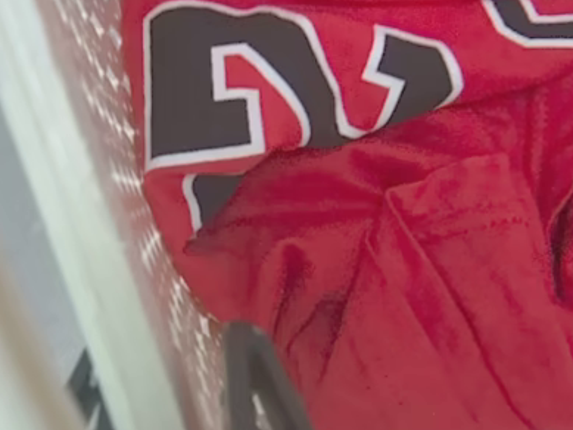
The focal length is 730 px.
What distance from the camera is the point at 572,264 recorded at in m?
0.230

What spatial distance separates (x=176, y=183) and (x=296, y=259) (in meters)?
0.045

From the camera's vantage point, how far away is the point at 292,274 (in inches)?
9.07

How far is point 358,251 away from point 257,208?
35 millimetres

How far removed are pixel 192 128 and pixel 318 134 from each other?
0.037 m

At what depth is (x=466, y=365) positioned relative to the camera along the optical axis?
215 millimetres

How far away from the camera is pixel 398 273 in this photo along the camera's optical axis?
0.224 m

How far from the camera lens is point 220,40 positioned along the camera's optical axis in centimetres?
21.9

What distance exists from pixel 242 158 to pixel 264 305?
4.7cm

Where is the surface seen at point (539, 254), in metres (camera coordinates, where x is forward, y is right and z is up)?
(0.224, 0.074, -0.012)

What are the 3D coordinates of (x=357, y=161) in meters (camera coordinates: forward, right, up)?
(0.231, 0.021, 0.016)

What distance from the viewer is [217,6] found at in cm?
22.2

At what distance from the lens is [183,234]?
22.0 cm

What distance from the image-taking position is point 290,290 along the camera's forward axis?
231 mm

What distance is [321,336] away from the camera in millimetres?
233

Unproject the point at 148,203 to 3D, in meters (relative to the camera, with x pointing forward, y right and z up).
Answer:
(0.217, -0.042, 0.004)
